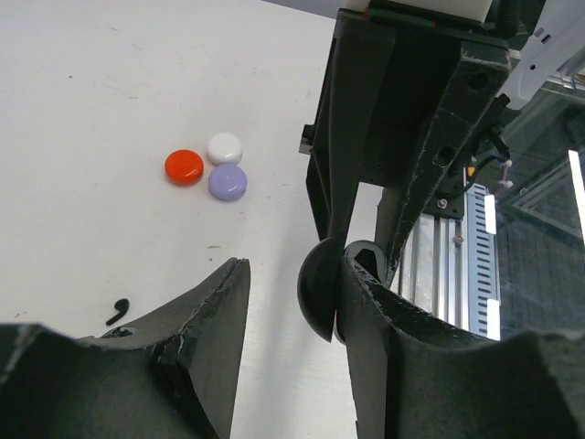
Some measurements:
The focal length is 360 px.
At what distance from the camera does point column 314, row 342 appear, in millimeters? 405mm.
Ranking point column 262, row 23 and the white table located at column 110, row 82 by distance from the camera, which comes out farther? Point column 262, row 23.
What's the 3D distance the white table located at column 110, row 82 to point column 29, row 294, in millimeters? 317mm.
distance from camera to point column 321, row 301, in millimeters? 146mm.
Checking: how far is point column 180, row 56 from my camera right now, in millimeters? 564mm.
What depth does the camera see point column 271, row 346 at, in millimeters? 397mm.
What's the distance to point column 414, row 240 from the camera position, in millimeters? 482mm.
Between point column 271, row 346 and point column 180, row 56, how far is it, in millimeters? 460mm.
